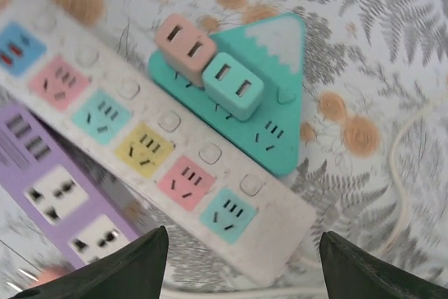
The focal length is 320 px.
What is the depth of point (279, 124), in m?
0.27
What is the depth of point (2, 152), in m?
0.24
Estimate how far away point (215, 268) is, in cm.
28.0
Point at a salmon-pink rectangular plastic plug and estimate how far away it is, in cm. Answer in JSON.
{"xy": [186, 47], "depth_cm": 21.9}
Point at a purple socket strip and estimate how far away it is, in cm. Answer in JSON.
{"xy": [75, 215], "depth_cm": 23.9}
